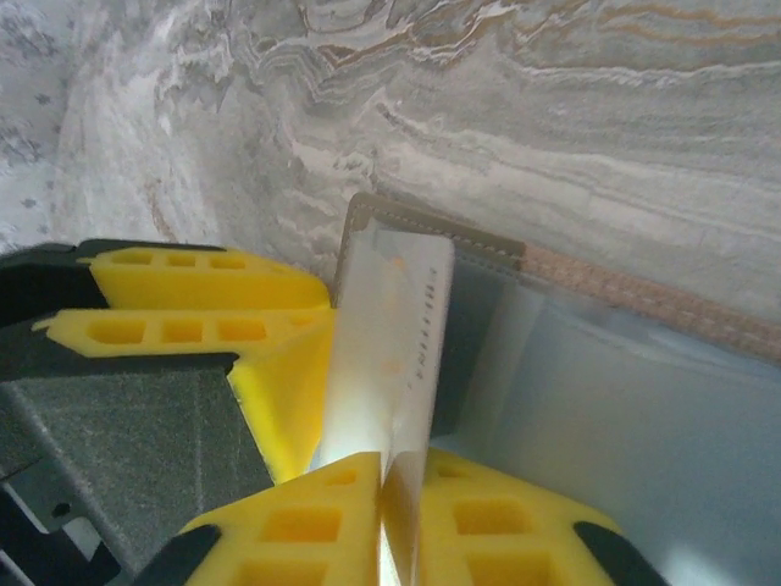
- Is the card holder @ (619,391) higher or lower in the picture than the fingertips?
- Higher.
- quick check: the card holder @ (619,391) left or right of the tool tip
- Right.
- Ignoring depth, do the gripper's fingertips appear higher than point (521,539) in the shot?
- Yes.
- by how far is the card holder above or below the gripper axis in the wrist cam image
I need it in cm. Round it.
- Up 2 centimetres.
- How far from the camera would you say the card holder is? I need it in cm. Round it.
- 8 centimetres.
